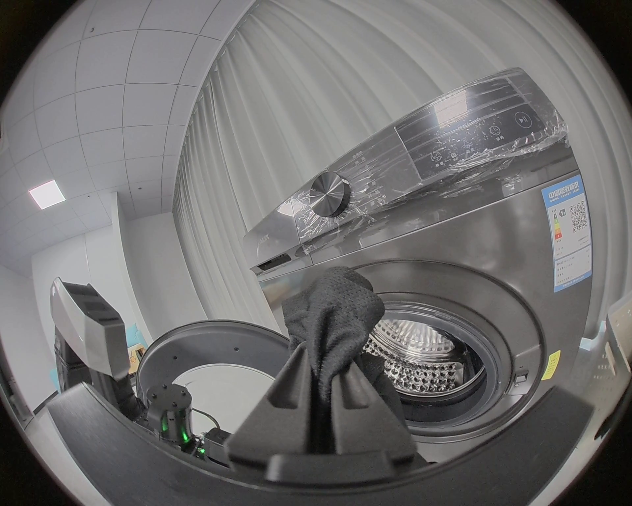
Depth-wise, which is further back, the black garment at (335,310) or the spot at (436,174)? The spot at (436,174), I'd say.
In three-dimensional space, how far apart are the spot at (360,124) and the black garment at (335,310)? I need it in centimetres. Somewhere around 82.9 centimetres.
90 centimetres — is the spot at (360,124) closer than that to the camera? Yes.
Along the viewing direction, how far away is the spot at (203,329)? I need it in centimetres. 28.7 centimetres from the camera.
